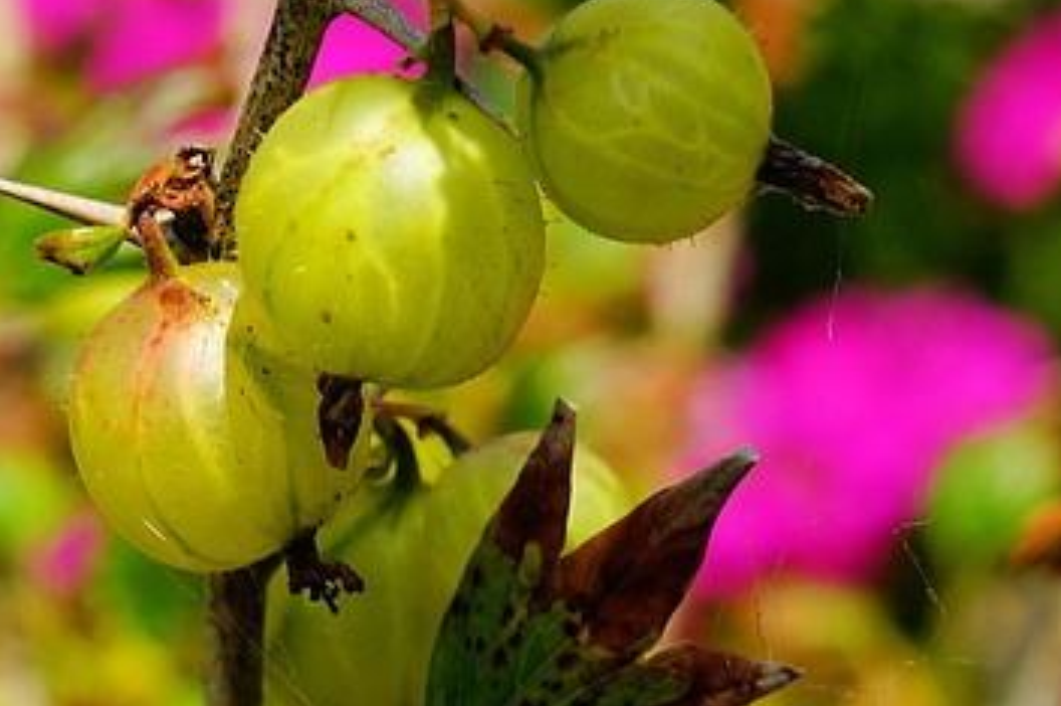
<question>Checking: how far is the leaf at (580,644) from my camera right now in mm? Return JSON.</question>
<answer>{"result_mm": 248}</answer>
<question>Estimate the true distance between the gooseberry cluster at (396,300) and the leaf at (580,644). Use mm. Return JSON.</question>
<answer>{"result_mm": 24}</answer>
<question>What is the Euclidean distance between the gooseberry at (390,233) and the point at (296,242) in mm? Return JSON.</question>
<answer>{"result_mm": 5}</answer>
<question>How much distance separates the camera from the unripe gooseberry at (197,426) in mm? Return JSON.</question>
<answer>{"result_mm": 242}</answer>
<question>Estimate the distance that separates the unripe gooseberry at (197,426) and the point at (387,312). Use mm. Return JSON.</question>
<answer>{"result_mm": 14}</answer>
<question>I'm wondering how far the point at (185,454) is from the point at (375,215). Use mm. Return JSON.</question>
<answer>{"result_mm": 19}</answer>
